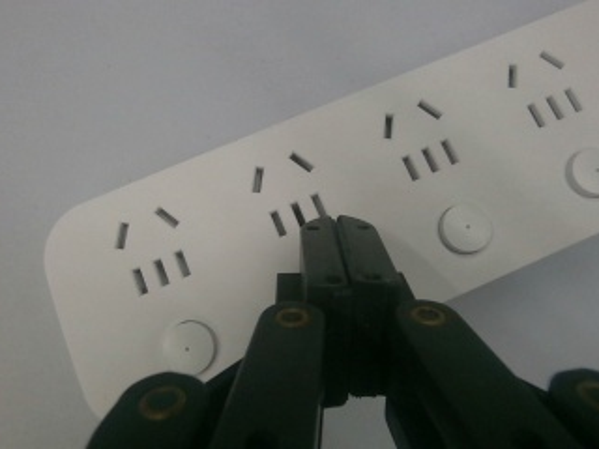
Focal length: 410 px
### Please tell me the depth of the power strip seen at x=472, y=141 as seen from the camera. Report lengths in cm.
12.2

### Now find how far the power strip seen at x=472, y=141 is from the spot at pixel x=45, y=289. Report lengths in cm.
15.3

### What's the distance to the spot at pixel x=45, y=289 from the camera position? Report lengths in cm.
14.4

